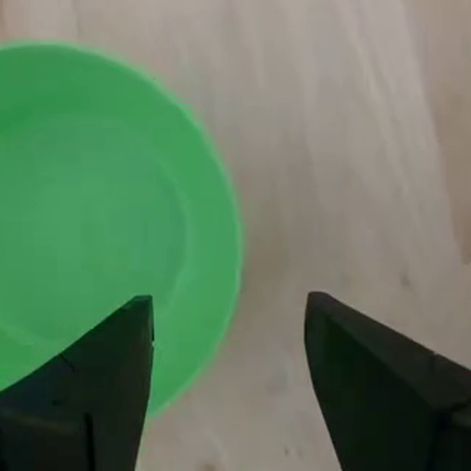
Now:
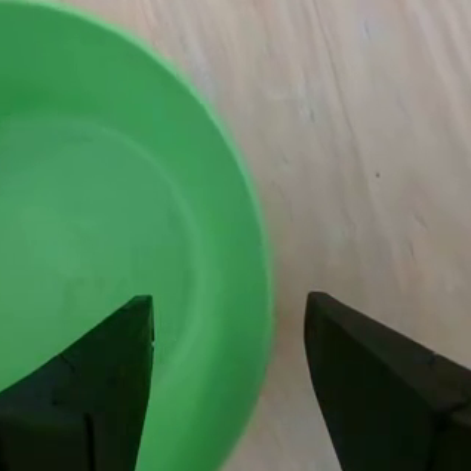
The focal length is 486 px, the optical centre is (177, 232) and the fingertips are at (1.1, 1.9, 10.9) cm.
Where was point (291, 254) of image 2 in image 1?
[254, 218]
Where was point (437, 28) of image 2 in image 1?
[368, 55]
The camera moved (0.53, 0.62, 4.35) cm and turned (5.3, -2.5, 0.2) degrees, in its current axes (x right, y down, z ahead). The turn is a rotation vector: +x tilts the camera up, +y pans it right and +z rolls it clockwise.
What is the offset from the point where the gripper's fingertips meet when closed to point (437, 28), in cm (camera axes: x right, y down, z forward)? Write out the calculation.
Same point in image 1: (368, 55)
Lens distortion: small
Corrected for the turn = (368, 55) rotated by (-5.3, 2.5, -0.2) degrees = (386, 101)
Disparity in y = 101 - 28 = 73 px
Pixels from centre = 101 - 232 = -131 px
Depth = (focal length * move down - pixels from centre * move ahead) / disparity = (486 * 0.62 - (-131) * 4.35) / 73 = (301.32 - (-569.85)) / 73 = 871.17 / 73 = 11.9 cm
Right of the camera = (x - centre x) * depth / focal length = (437 - 177) * 11.9 / 486 = 6.4 cm
Down from the camera = (y - centre y) * depth / focal length = (28 - 232) * 11.9 / 486 = -5.0 cm
From the fingertips = (right, down, depth) - fingertips = (6.4, -5.0, 11.9) - (1.1, 1.9, 10.9) = (5.3, -6.9, 1.0) cm
Between the fingers? no
